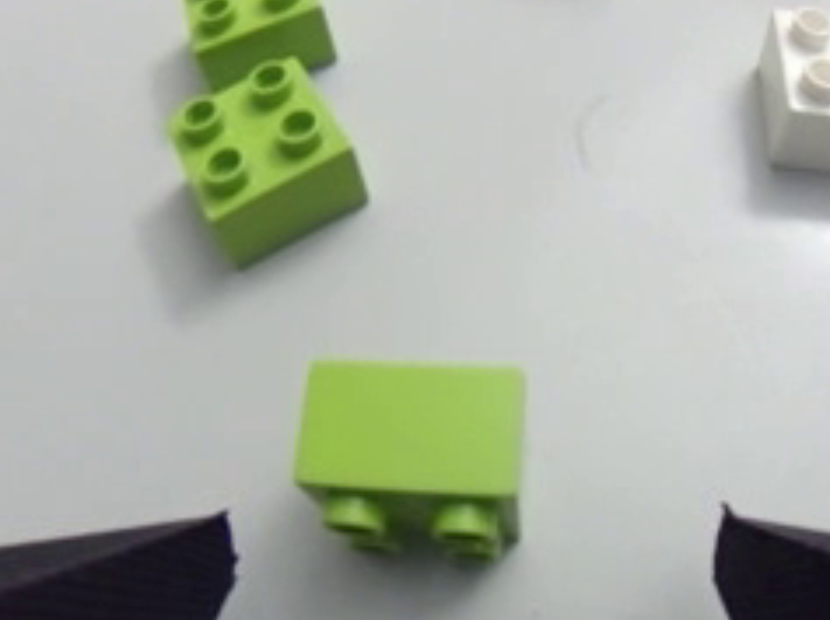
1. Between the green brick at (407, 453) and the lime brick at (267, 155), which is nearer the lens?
green brick
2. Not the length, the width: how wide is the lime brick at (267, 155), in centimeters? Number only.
3
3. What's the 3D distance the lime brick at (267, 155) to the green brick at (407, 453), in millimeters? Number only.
72
